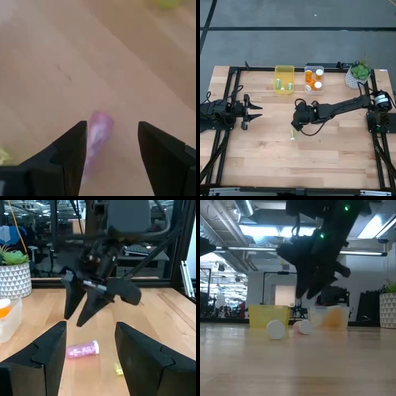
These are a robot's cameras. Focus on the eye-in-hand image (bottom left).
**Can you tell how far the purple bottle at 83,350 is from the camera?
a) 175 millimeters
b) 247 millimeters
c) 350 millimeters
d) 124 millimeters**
c) 350 millimeters

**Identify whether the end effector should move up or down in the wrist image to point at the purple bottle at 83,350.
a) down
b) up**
a) down

